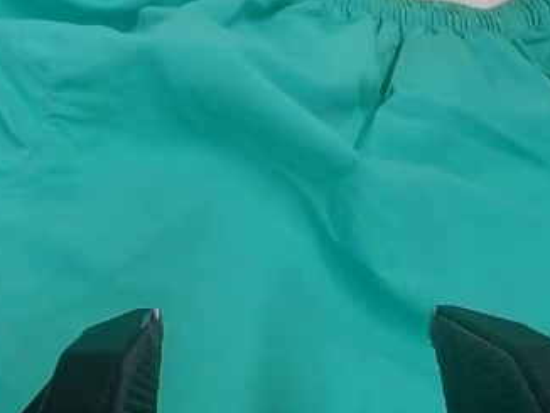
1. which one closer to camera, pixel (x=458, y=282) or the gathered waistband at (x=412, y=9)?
pixel (x=458, y=282)
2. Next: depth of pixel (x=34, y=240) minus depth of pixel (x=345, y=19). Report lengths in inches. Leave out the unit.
-3.6
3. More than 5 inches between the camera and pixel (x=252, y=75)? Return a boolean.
true
